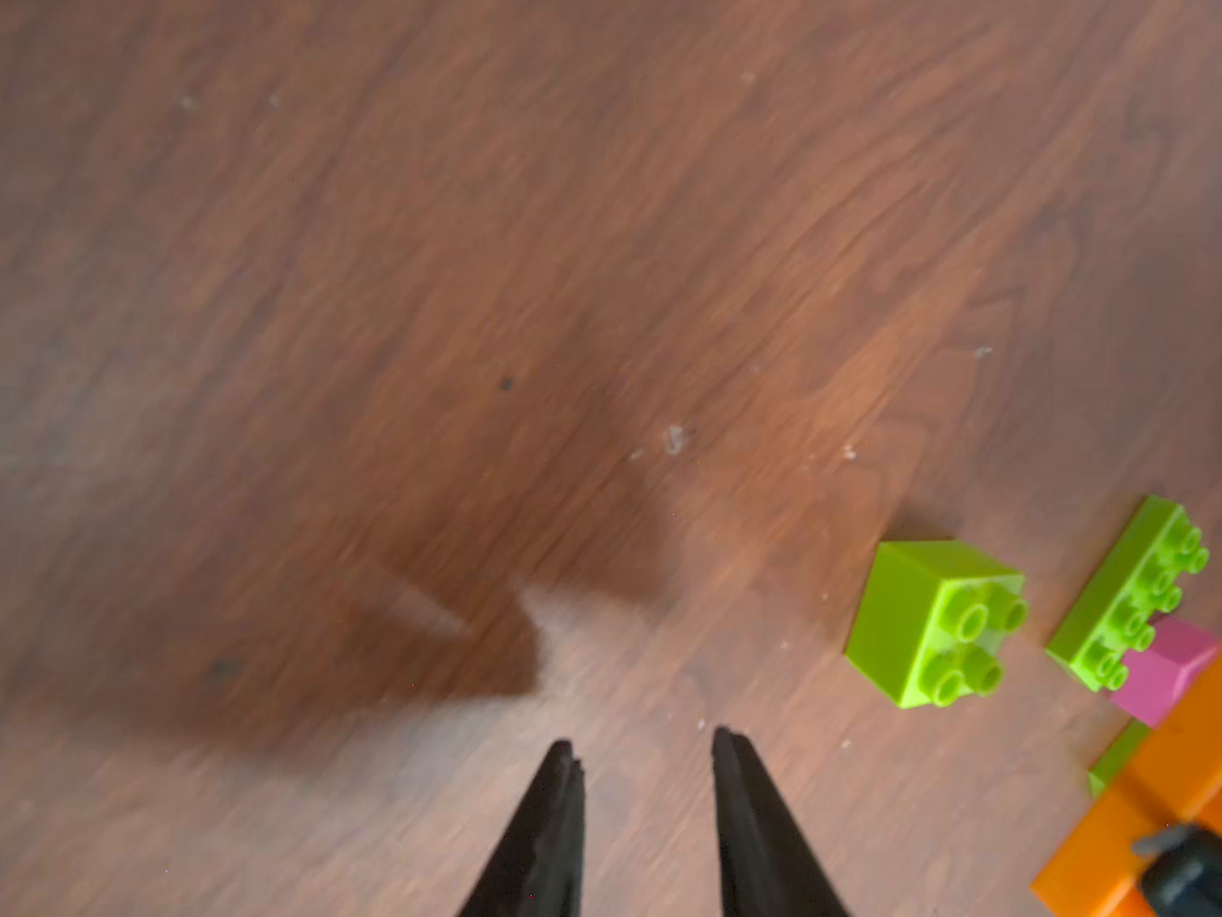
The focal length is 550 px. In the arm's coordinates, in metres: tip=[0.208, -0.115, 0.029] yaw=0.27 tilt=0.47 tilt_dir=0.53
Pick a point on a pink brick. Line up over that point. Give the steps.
Pink brick: pixel (1164, 668)
Going straight down, the gripper lands at: (610, 675)
Offset right in the picture: about 0.223 m
Offset up in the picture: about -0.069 m
Picture right, in the arm's axes = (cos(yaw), sin(yaw)) = (cos(0.27), sin(0.27)) = (0.964, 0.267)
Picture up, in the arm's axes = (-sin(yaw), cos(yaw)) = (-0.267, 0.964)
Move = offset right * picture right + offset up * picture up = 0.223 * (0.964, 0.267) + (-0.069) * (-0.267, 0.964) = (0.233, -0.007) m
New position = tip + move = (0.208, -0.115) + (0.233, -0.007) = (0.441, -0.122) m
Distance to move = sqrt(0.233^2 + (-0.007)^2) = 0.233 m
Lined up before the move (within 0.02 m)? 0.233 >= 0.02, so no
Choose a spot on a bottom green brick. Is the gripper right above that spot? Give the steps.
Bottom green brick: pixel (944, 604)
Going straight down, the gripper lands at: (610, 675)
Offset right in the picture: about 0.075 m
Offset up in the picture: about 0.005 m
Picture right, in the arm's axes = (cos(yaw), sin(yaw)) = (cos(0.27), sin(0.27)) = (0.964, 0.267)
Picture up, in the arm's axes = (-sin(yaw), cos(yaw)) = (-0.267, 0.964)
Move = offset right * picture right + offset up * picture up = 0.075 * (0.964, 0.267) + 0.005 * (-0.267, 0.964) = (0.071, 0.025) m
New position = tip + move = (0.208, -0.115) + (0.071, 0.025) = (0.279, -0.090) m
Distance to move = sqrt(0.071^2 + 0.025^2) = 0.075 m
Lined up (within 0.02 m)? 0.075 >= 0.02, so no
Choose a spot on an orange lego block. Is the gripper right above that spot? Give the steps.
Orange lego block: pixel (1213, 766)
Going straight down, the gripper lands at: (610, 675)
Offset right in the picture: about 0.103 m
Offset up in the picture: about -0.012 m
Picture right, in the arm's axes = (cos(yaw), sin(yaw)) = (cos(0.27), sin(0.27)) = (0.964, 0.267)
Picture up, in the arm's axes = (-sin(yaw), cos(yaw)) = (-0.267, 0.964)
Move = offset right * picture right + offset up * picture up = 0.103 * (0.964, 0.267) + (-0.012) * (-0.267, 0.964) = (0.102, 0.016) m
New position = tip + move = (0.208, -0.115) + (0.102, 0.016) = (0.310, -0.099) m
Distance to move = sqrt(0.102^2 + 0.016^2) = 0.103 m
Lined up (within 0.02 m)? 0.103 >= 0.02, so no
